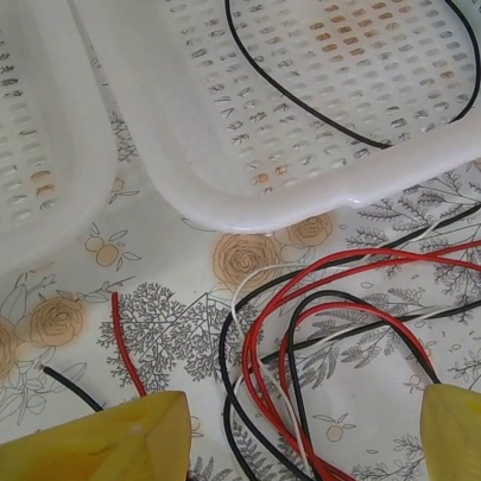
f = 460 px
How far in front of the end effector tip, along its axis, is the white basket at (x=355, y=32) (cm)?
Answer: 27.0 cm.
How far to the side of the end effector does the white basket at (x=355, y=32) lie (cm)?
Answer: Right by 3.6 cm.
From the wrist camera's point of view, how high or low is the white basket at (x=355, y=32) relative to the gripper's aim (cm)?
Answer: Up by 6.3 cm.
